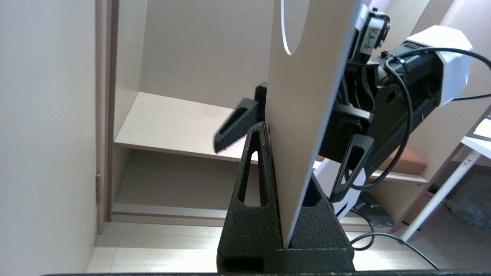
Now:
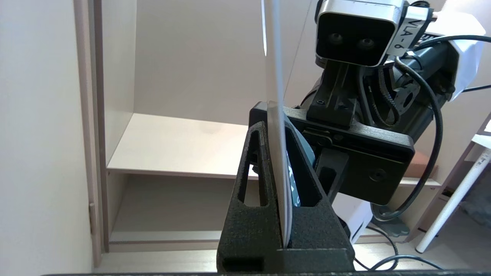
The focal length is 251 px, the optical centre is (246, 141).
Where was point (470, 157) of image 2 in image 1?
[458, 157]
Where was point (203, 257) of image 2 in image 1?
[198, 232]
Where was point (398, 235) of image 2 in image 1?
[382, 226]
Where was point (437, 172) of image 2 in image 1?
[425, 170]
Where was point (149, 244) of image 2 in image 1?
[148, 217]
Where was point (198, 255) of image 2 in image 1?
[194, 230]
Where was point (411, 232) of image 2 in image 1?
[395, 224]
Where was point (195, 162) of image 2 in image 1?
[196, 143]
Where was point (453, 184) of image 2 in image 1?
[439, 182]
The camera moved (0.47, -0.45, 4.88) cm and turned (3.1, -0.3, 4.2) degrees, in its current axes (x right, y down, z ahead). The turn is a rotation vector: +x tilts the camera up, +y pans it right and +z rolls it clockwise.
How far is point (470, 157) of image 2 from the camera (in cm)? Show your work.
Same point in image 1: (458, 157)
Lens distortion: small
Without the rotation = (458, 157) rotated by (-3.1, 0.3, -4.2) degrees = (462, 155)
Shift in x = 462 - 470 = -8 px, too small to triangulate
Estimated depth ~ 115.9 cm
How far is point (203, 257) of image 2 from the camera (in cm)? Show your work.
Same point in image 1: (198, 232)
Lens distortion: small
Without the rotation = (198, 232) rotated by (-3.1, 0.3, -4.2) degrees = (206, 251)
Shift in y = 251 - 257 = -6 px, too small to triangulate
Estimated depth ~ 103.5 cm
